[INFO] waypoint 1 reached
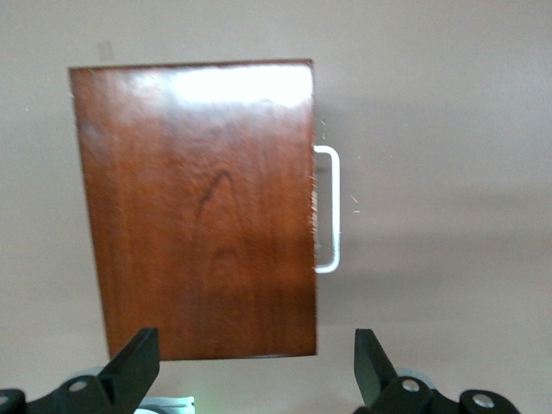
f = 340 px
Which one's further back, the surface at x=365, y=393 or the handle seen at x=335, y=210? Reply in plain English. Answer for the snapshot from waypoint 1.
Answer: The handle seen at x=335, y=210 is farther.
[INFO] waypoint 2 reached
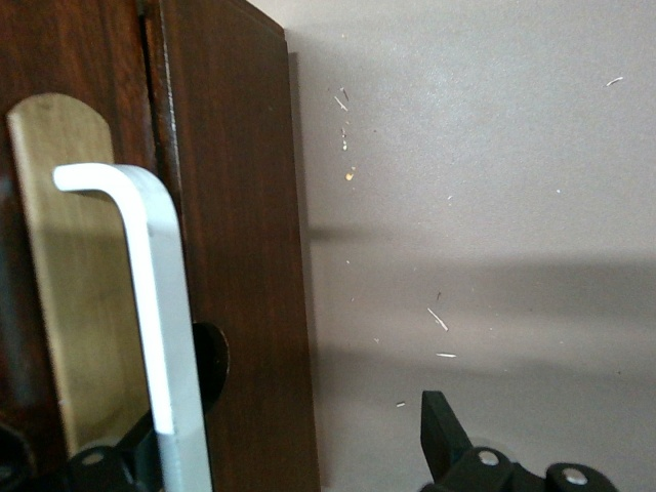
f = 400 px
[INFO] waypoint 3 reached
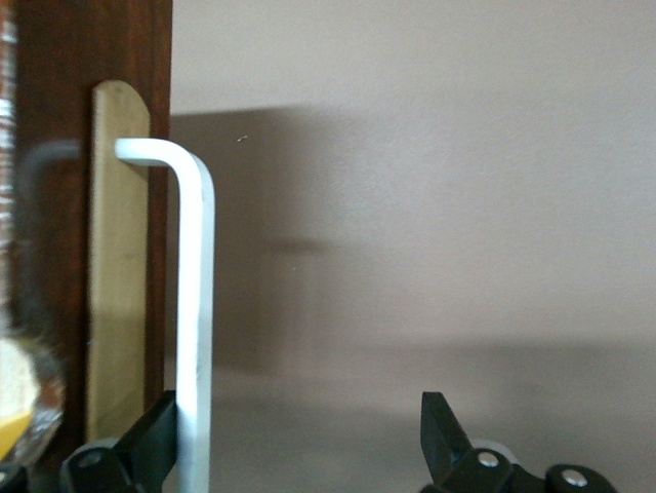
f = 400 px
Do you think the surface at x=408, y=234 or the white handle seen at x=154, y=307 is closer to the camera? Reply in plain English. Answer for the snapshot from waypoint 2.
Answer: I'd say the white handle seen at x=154, y=307.
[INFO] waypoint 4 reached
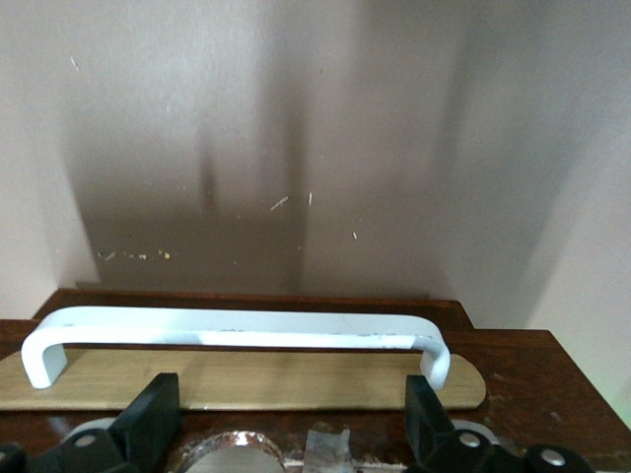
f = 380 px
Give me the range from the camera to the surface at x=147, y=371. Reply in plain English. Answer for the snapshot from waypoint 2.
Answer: The surface at x=147, y=371 sits about 112 mm away.
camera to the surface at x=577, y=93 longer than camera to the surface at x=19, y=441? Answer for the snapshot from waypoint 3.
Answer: yes
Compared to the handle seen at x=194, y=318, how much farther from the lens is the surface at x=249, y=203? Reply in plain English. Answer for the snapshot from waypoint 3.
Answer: I'd say 146 mm.
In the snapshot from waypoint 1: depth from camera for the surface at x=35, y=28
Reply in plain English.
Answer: Maybe 534 mm.
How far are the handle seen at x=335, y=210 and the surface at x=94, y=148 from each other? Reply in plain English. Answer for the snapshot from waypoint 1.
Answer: Roughly 381 mm in a straight line.
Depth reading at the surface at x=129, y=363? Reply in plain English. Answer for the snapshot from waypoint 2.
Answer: Roughly 135 mm from the viewpoint.
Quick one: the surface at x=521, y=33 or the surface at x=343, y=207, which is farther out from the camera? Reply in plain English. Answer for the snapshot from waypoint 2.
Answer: Looks like the surface at x=343, y=207.
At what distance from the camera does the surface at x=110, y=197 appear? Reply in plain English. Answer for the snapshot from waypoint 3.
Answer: Its depth is about 139 mm.
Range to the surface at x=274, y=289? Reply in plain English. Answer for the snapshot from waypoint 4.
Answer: It's about 326 mm away.
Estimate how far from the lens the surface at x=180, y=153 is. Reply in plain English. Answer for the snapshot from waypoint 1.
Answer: It's 364 mm away.
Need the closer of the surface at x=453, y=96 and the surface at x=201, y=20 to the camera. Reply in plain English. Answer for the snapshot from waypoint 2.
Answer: Closer: the surface at x=201, y=20
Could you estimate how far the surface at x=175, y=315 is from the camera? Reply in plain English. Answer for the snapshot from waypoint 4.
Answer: Maybe 158 mm.
